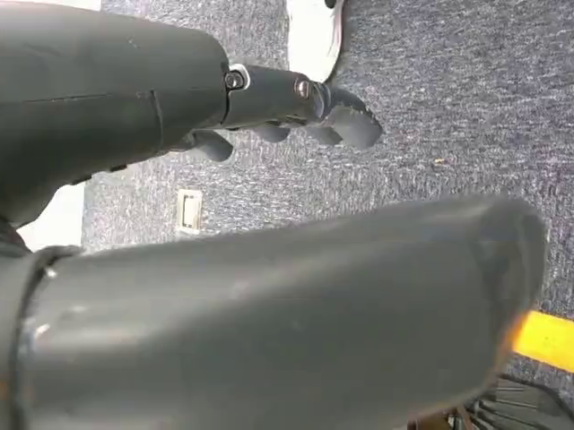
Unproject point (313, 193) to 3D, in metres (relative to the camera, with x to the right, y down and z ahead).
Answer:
(0.041, -0.035, 0.621)

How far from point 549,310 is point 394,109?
0.303m

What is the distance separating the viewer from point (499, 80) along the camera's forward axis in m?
0.460

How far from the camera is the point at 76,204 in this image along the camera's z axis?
1.235 m

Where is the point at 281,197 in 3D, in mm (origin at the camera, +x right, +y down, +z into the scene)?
(-11, -30, 660)

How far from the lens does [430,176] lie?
20.03 inches

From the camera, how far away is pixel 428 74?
19.97 inches

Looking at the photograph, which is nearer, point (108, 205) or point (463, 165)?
point (463, 165)

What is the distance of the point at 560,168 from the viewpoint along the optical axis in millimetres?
427

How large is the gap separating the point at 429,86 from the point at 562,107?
147 mm

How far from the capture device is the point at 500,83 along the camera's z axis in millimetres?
459

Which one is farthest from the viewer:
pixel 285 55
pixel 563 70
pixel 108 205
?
pixel 108 205

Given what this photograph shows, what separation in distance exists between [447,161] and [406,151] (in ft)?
0.177

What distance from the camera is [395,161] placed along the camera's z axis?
536mm

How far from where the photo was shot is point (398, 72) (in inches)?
20.91

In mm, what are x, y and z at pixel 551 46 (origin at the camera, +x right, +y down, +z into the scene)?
(285, -183, 431)

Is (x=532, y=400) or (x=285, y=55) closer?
(x=532, y=400)

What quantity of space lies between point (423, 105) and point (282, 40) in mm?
288

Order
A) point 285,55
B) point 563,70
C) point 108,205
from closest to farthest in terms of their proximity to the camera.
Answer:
point 563,70 < point 285,55 < point 108,205

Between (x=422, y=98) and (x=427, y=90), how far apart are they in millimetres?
11

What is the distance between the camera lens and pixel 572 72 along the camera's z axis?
1.377 ft

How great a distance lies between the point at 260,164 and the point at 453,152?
32.0 cm
